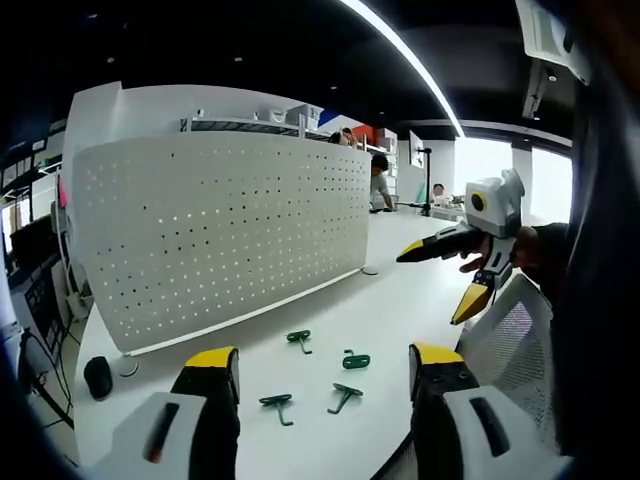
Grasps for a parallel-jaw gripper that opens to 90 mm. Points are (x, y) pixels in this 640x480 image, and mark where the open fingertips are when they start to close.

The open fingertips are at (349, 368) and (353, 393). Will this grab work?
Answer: No

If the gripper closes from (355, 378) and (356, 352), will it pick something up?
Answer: Yes

